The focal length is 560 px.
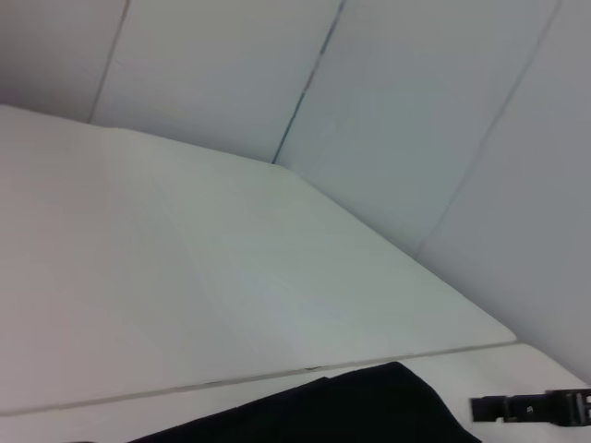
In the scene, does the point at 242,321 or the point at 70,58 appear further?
the point at 70,58

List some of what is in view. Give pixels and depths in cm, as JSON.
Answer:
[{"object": "pale panelled wall", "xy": [388, 111], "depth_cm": 102.3}]

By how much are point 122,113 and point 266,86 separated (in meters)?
0.286

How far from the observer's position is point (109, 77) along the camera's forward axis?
88.3 centimetres

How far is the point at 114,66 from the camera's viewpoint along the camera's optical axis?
88.1cm

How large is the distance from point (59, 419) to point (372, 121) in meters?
0.834

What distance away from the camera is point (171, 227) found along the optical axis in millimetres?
627

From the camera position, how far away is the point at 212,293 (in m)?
0.534

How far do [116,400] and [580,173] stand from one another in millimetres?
724

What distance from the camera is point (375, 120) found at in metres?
1.039

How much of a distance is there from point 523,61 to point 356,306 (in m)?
0.495

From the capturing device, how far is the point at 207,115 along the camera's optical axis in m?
1.026

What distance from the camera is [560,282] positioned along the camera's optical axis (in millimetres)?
826

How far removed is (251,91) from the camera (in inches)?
41.72

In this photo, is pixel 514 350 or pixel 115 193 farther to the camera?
pixel 514 350

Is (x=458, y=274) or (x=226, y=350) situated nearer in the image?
(x=226, y=350)

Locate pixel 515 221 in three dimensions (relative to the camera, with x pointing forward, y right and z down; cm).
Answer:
(87.1, 34.8, -0.6)

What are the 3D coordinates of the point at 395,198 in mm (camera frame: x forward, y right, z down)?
(1005, 190, -47)
